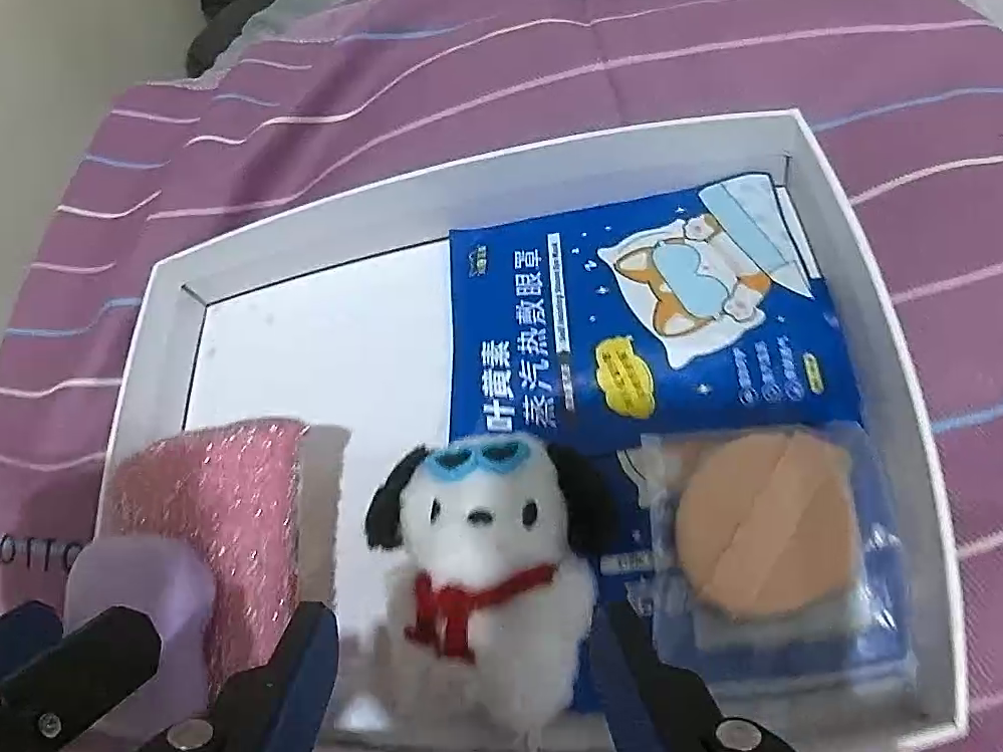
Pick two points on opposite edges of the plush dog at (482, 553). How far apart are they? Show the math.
Actual span ~ 7.8 cm
Endpoints: (442, 721), (511, 434)
Span in the image = sqrt((511 - 442)**2 + (721 - 434)**2) = 295 px
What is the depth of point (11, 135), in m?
0.38
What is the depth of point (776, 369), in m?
0.16
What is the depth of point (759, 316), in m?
0.17
